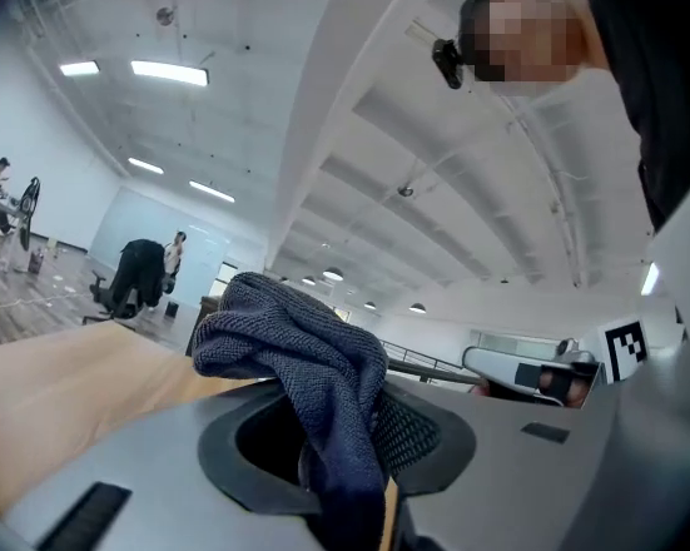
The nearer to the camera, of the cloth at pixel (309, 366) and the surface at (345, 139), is the cloth at pixel (309, 366).
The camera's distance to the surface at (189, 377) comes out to 0.49 meters.
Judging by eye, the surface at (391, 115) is 1.96 meters from the camera.
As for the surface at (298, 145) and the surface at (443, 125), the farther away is the surface at (443, 125).
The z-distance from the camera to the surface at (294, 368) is 0.08 meters.
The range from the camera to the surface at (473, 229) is 3.32 meters.
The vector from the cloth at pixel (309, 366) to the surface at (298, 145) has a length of 1.44 meters.
